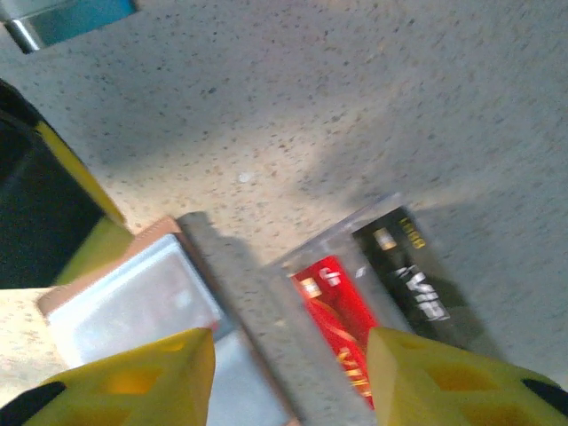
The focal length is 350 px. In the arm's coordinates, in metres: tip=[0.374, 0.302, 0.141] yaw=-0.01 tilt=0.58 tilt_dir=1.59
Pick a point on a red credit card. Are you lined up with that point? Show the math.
Red credit card: pixel (340, 312)
Spot straight below the gripper: (293, 296)
Offset right in the picture ~ 0.025 m
Offset up in the picture ~ -0.005 m
Picture right, in the arm's axes = (cos(yaw), sin(yaw)) = (cos(-0.01), sin(-0.01)) = (1.000, -0.010)
Picture up, in the arm's axes = (-sin(yaw), cos(yaw)) = (0.010, 1.000)
Move = offset right * picture right + offset up * picture up = 0.025 * (1.000, -0.010) + (-0.005) * (0.010, 1.000) = (0.025, -0.005) m
New position = tip + move = (0.374, 0.302) + (0.025, -0.005) = (0.399, 0.297) m
Distance to move = sqrt(0.025**2 + (-0.005)**2) = 0.025 m
Lined up (within 0.02 m)? 0.025 >= 0.02, so no
